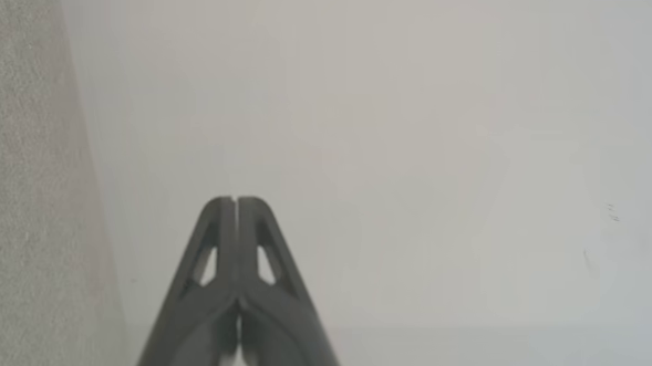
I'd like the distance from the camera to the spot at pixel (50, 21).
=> approx. 32.0 centimeters
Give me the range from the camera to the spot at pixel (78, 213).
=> approx. 37.7 centimeters
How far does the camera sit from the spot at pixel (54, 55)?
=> approx. 32.8 centimeters
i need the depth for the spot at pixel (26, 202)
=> approx. 28.4 centimeters
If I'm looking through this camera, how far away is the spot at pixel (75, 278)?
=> approx. 37.3 centimeters
